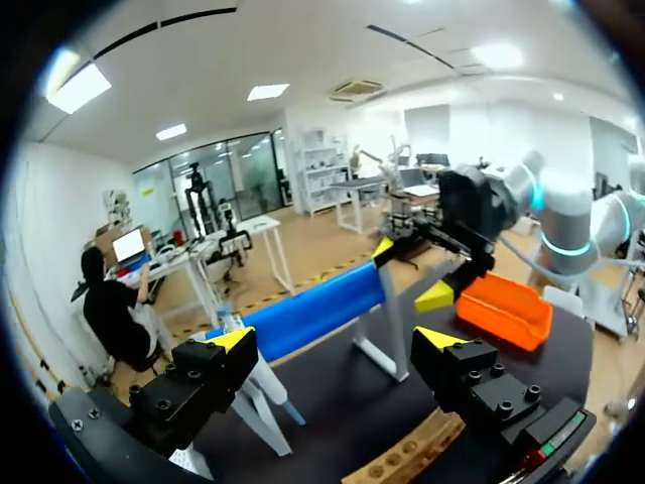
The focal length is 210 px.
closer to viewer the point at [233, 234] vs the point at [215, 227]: the point at [233, 234]
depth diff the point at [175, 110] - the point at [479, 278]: 1.60 metres
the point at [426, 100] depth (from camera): 3.85 metres
